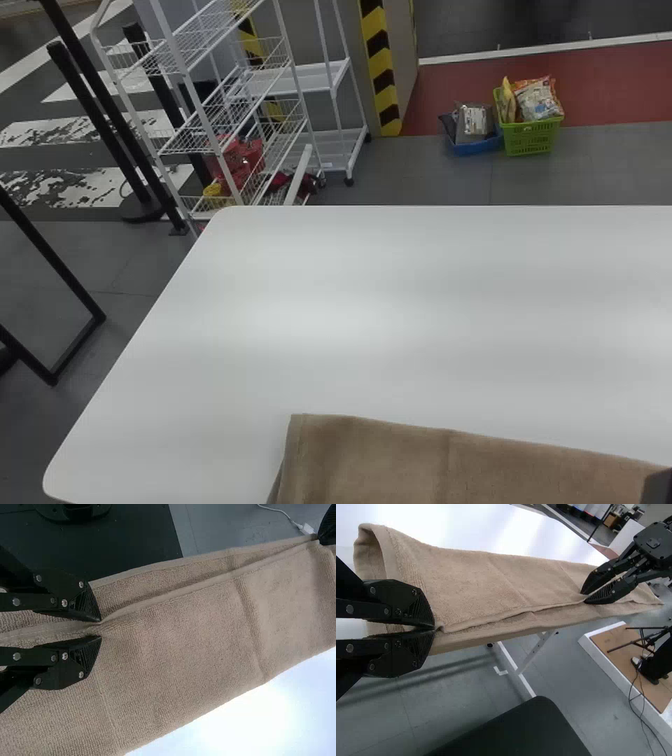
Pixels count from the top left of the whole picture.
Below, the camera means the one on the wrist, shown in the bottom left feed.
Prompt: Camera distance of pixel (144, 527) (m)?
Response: That's 0.677 meters.

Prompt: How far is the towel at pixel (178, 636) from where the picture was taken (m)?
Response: 0.224 meters.

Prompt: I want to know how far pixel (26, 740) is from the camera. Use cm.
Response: About 18.0 centimeters from the camera.

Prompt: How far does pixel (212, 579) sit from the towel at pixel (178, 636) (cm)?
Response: Roughly 7.7 centimeters.

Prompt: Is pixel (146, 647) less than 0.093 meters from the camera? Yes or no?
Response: no

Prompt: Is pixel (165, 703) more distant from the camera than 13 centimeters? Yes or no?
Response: yes

